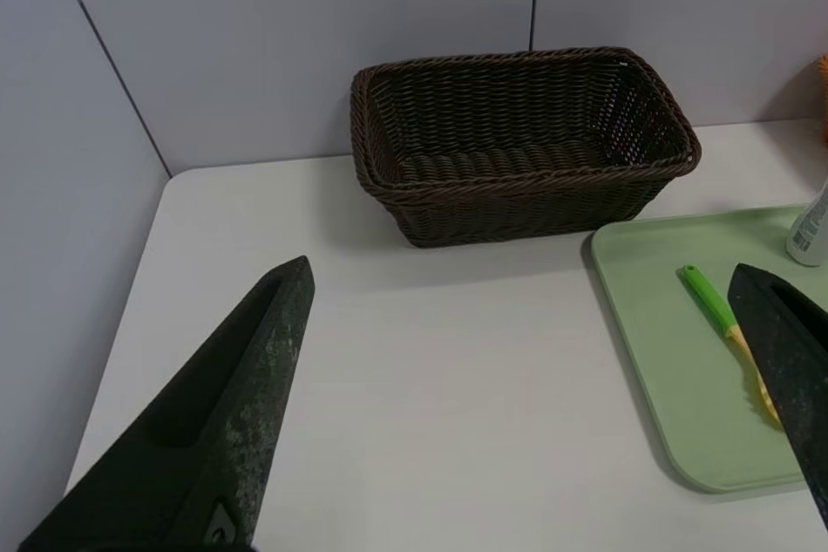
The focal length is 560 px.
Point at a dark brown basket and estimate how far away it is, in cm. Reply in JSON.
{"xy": [525, 144], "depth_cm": 62.7}
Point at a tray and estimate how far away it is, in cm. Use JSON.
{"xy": [730, 453], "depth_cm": 40.1}
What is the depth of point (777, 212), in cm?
56.0
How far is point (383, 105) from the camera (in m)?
0.565
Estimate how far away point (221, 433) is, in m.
0.077
